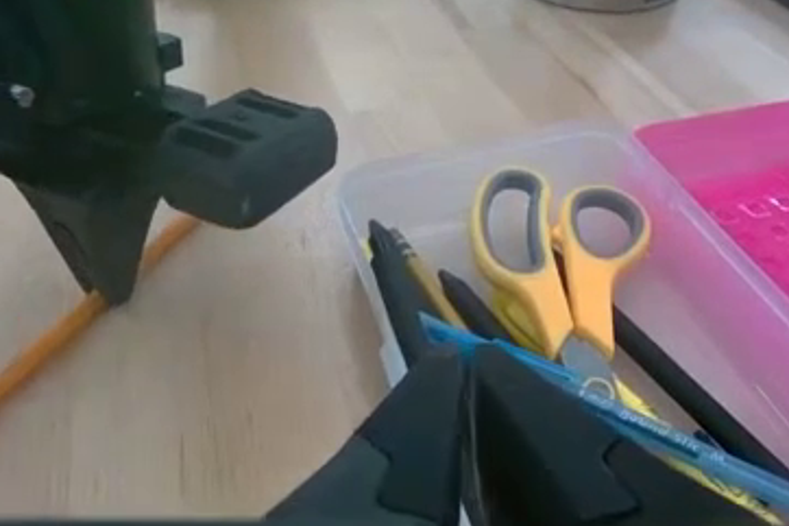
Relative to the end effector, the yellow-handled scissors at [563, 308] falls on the right.
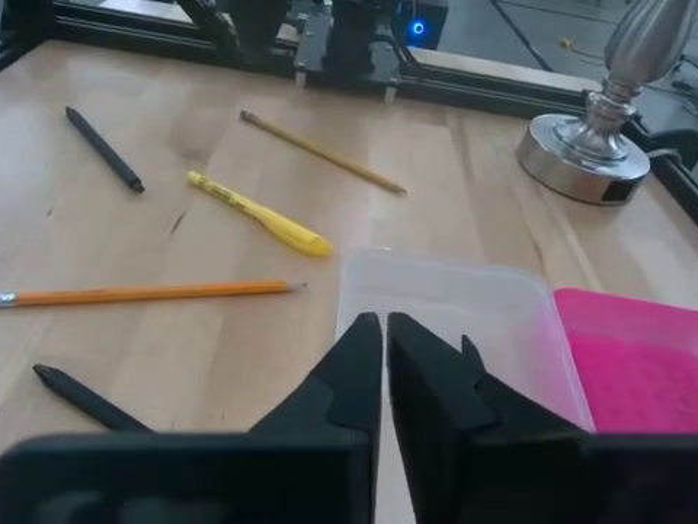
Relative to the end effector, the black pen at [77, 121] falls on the left.
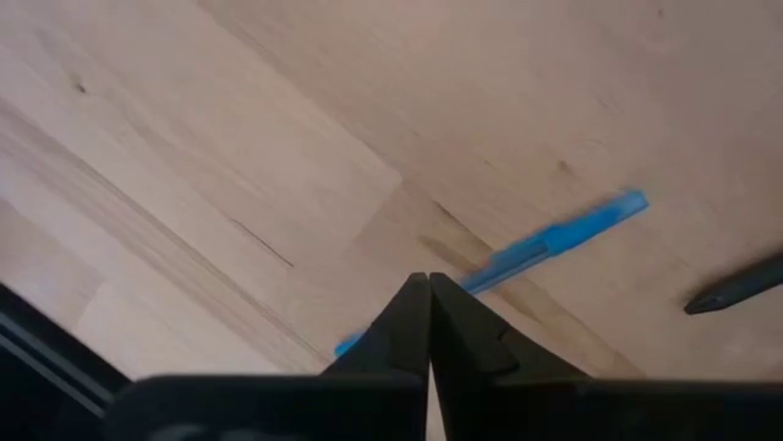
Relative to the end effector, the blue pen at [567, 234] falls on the right.
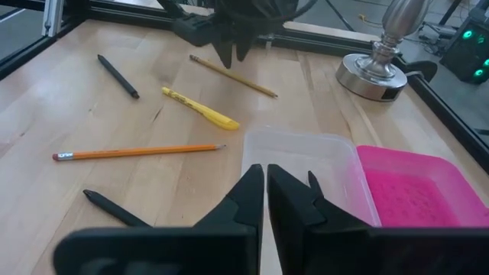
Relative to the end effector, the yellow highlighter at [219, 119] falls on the left.
